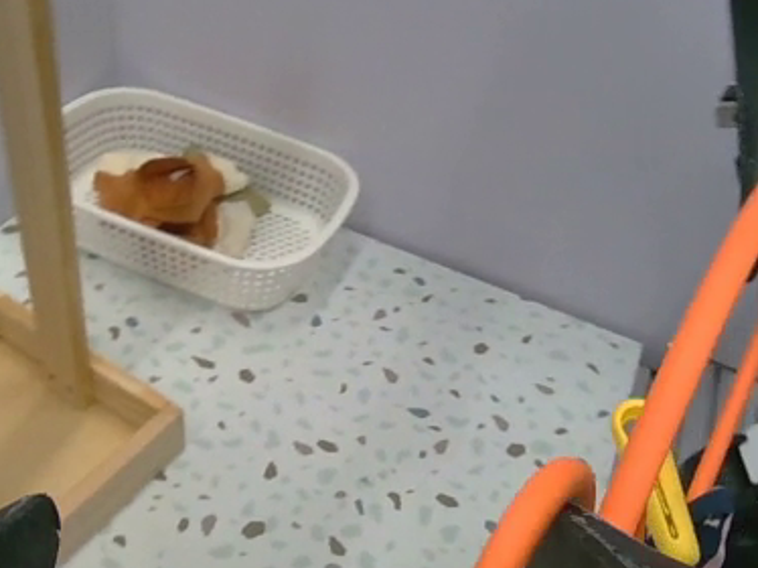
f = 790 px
With respect to the gripper tips, the lateral displacement of the yellow clip is 12 cm to the right.
The yellow clip lies at roughly 26 cm from the camera.
